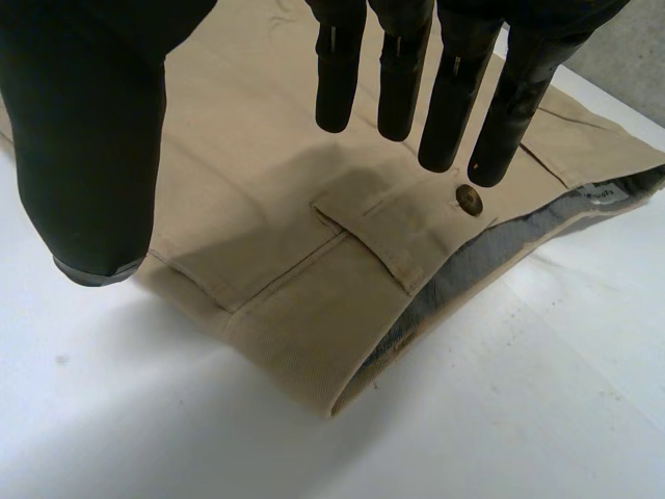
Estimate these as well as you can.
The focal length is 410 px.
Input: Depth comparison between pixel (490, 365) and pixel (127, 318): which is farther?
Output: pixel (490, 365)
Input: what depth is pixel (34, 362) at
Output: approximately 0.118 m
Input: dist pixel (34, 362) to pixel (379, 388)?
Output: approximately 0.108 m
